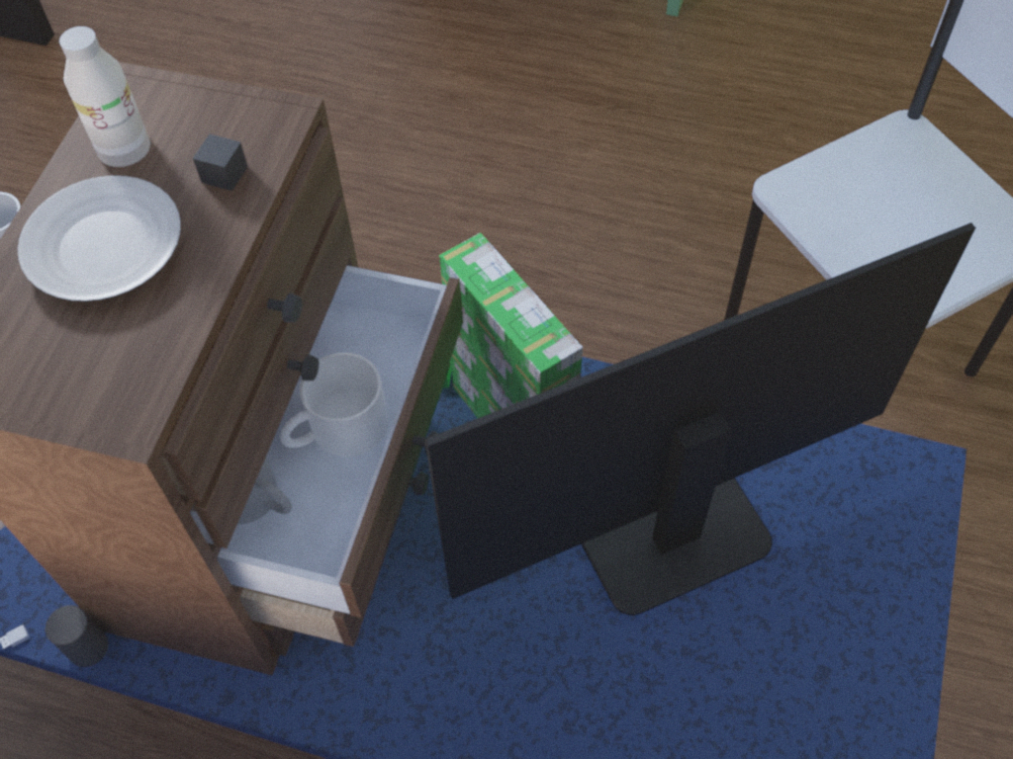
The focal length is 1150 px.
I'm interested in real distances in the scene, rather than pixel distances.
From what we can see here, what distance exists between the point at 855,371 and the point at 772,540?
0.26 metres

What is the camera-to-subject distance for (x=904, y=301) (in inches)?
47.49

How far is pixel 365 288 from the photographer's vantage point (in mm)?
1339

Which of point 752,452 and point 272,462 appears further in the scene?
point 752,452

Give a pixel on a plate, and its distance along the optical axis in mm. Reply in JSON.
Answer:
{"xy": [99, 237], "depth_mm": 1041}

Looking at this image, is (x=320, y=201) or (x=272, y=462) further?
(x=272, y=462)

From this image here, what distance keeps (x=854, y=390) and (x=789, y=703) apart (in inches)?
14.57

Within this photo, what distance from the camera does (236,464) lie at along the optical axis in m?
1.08

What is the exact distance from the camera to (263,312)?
1067 mm

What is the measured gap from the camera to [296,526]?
122.3 centimetres

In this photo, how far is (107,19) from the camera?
324.1 centimetres

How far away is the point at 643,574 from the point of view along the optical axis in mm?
1413

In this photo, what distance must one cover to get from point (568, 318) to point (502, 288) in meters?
1.36

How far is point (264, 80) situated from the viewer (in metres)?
3.10

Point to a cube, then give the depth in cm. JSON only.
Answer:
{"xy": [221, 162], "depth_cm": 104.8}

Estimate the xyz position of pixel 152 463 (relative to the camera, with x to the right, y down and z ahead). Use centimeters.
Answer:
(-28.5, 6.7, 93.0)

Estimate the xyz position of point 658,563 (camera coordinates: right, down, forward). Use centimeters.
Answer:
(18.7, 22.7, 142.1)

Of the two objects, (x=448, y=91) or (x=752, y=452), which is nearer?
(x=752, y=452)

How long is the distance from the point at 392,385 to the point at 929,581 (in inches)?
27.49
